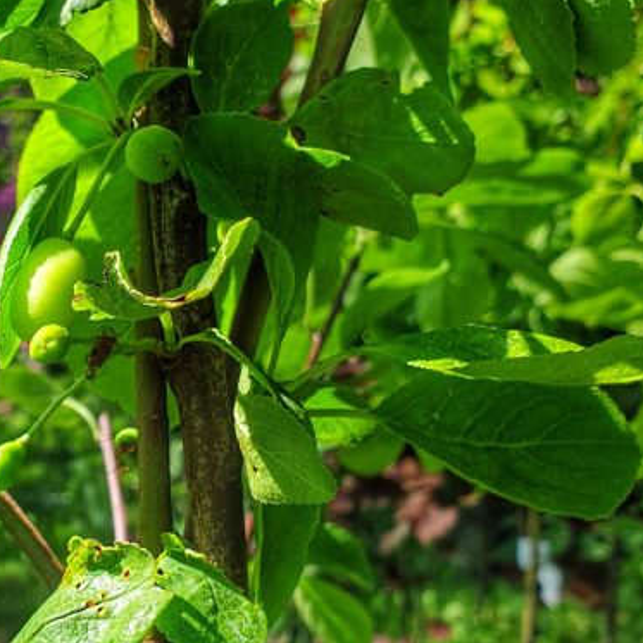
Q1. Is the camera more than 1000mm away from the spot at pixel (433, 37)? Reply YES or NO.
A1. NO

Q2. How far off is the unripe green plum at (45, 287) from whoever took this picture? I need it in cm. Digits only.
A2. 35.6

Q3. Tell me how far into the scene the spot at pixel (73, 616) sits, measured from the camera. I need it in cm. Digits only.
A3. 34.1

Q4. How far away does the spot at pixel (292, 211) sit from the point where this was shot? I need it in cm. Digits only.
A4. 37.4

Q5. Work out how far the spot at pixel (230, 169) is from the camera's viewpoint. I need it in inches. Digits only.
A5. 14.5

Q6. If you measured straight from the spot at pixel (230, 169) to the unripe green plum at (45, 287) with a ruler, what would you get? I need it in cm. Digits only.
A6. 4.6

